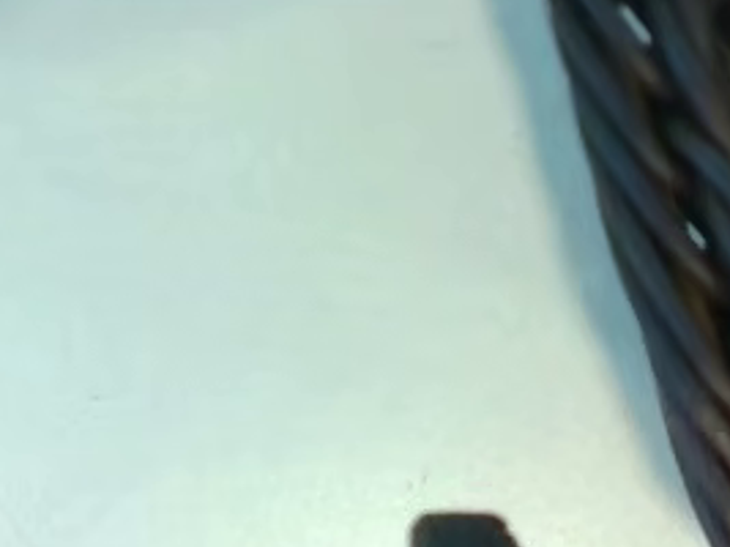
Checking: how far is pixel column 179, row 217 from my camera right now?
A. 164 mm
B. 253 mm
B. 253 mm
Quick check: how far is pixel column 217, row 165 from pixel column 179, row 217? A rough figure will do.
12 mm
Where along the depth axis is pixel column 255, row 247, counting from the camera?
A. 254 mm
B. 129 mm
A. 254 mm
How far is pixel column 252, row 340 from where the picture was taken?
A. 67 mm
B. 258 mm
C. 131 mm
B. 258 mm
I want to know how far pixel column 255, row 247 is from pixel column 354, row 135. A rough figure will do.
27 mm
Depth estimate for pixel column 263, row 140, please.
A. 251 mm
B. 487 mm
A. 251 mm
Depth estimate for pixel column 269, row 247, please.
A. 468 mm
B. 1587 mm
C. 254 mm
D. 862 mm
C. 254 mm
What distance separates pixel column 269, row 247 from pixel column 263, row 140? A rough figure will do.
19 mm
